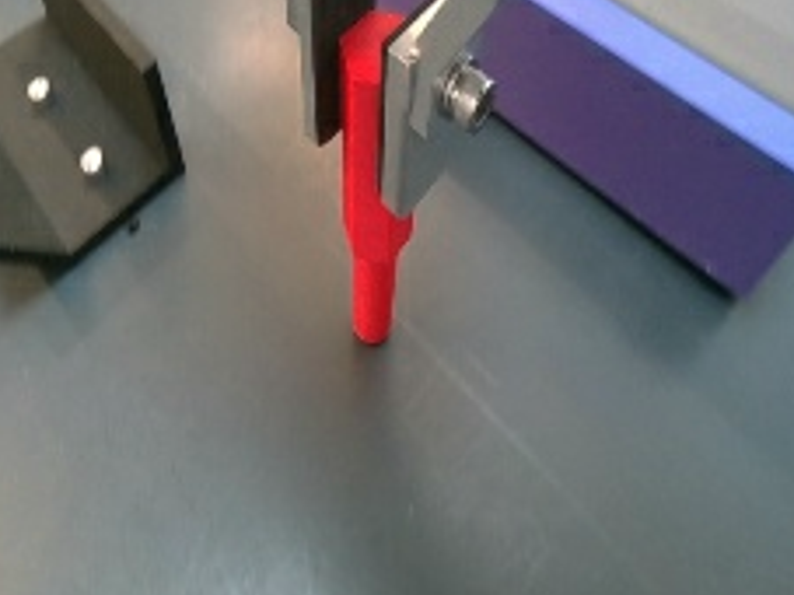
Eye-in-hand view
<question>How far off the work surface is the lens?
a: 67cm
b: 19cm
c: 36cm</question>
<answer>b</answer>
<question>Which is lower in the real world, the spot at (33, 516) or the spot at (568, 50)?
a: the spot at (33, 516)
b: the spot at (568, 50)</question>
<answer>a</answer>
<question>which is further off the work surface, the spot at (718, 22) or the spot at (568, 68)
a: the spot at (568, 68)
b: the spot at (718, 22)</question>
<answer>b</answer>
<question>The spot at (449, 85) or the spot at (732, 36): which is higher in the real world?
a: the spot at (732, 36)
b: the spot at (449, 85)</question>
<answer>a</answer>
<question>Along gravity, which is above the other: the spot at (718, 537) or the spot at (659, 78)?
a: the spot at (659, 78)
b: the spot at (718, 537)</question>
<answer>a</answer>
